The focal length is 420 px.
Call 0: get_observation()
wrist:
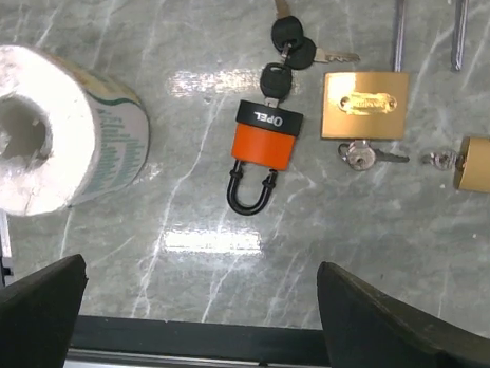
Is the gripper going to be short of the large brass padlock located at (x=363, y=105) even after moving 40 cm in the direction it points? No
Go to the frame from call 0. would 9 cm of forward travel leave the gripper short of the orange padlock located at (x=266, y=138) Yes
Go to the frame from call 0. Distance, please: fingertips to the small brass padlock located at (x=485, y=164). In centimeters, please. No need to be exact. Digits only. 24
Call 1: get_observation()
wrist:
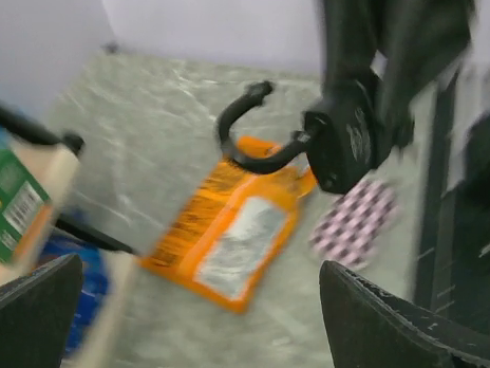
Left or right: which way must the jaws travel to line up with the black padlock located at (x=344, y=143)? right
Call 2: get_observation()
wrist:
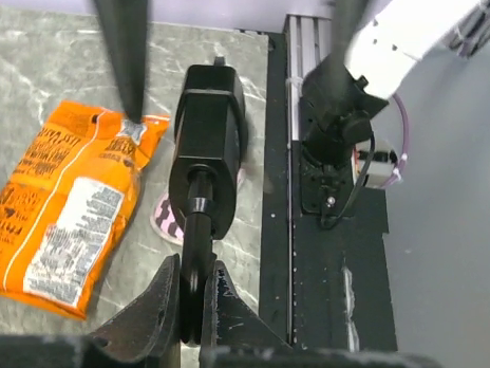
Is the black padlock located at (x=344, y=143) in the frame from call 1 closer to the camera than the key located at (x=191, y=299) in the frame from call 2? No
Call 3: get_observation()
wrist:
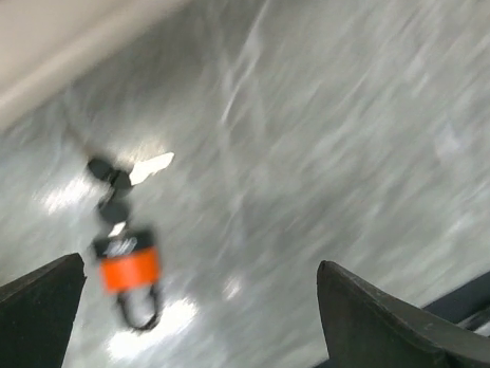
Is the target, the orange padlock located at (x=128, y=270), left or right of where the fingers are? left
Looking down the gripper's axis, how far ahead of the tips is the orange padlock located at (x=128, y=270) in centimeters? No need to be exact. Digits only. 9
